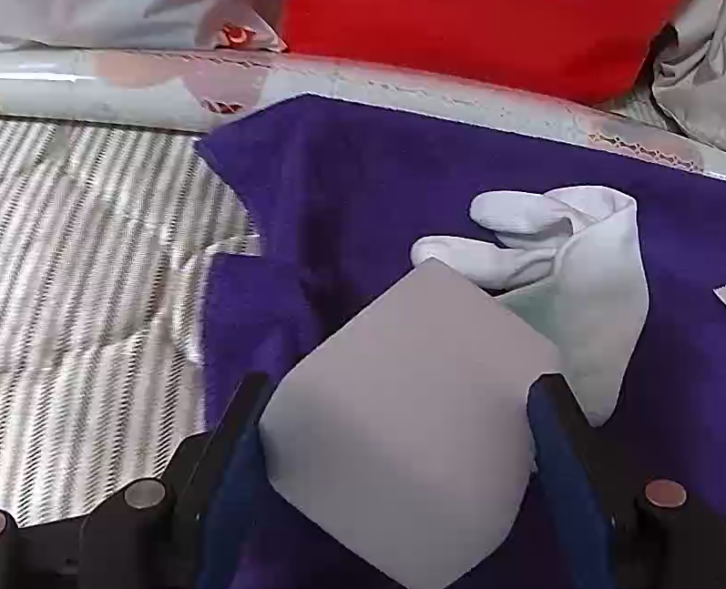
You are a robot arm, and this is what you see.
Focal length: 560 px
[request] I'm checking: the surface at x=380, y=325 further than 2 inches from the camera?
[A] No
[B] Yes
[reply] B
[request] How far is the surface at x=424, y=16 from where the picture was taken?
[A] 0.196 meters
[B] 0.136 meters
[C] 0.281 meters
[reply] C
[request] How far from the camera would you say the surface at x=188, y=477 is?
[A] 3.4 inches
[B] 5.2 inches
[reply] A
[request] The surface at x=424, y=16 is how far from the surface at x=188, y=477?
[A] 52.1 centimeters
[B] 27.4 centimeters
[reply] B
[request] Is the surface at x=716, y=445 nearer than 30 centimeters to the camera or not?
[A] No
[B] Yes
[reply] B
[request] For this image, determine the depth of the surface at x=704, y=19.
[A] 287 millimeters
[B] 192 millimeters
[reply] A
